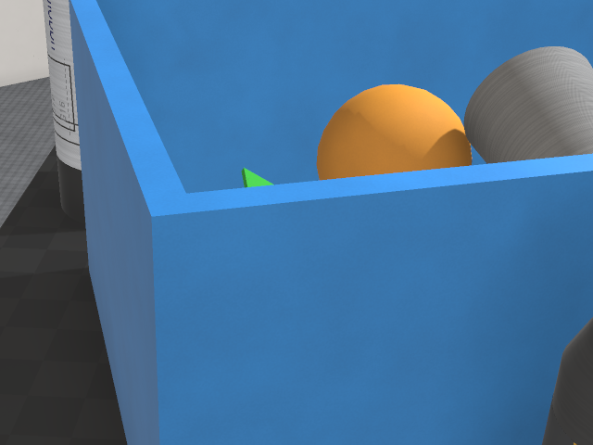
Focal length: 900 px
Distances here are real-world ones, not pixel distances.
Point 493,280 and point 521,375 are 0.048m apart.
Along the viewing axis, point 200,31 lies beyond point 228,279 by 0.218m.
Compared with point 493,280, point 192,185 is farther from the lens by 0.226m.
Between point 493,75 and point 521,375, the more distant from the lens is point 493,75.
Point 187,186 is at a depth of 0.531m.
